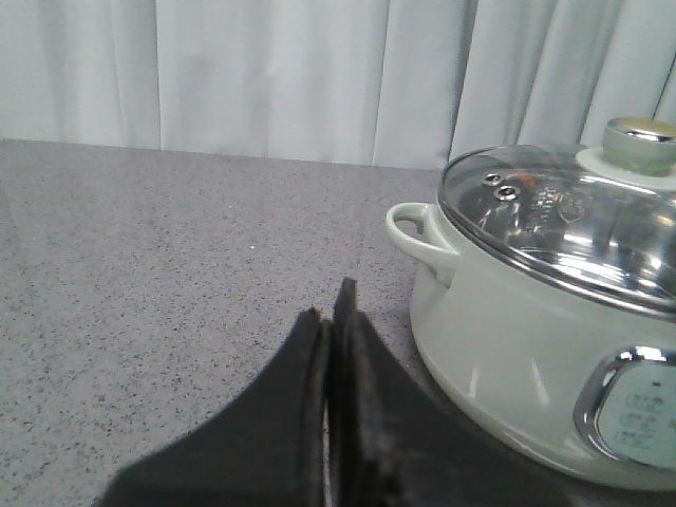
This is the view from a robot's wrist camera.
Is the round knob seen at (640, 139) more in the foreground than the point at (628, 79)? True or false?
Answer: true
